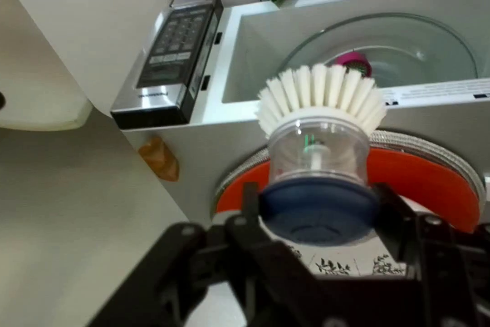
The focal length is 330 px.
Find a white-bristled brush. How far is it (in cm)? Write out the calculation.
Location: (322, 91)
Edges: (260, 101), (382, 99)
Size in pixels = sqrt((382 - 260)^2 + (101 - 99)^2) = 122 px
True size: about 6.5 cm
Depth = focal length * true size / size in pixels = 330 * 6.5 / 122 = 17.6 cm
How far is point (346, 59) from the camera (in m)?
0.554
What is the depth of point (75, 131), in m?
1.109
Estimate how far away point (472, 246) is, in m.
0.117
